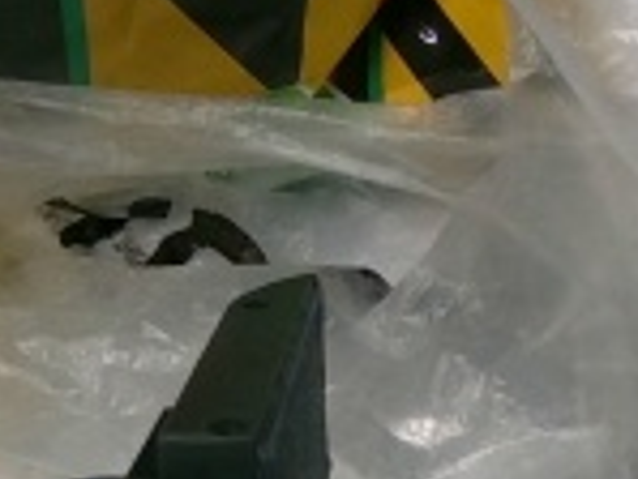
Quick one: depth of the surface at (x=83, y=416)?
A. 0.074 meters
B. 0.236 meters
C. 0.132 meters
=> C.
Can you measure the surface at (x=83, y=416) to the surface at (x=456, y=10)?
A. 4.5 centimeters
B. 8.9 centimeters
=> B.
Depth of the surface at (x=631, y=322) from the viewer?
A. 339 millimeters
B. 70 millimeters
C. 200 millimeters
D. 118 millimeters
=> D.
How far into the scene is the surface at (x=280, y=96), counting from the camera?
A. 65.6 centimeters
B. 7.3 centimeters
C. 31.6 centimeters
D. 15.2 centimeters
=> D.
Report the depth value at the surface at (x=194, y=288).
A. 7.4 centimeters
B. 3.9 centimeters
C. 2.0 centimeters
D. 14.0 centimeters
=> D.
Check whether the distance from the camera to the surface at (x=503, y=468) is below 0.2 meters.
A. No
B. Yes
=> B.
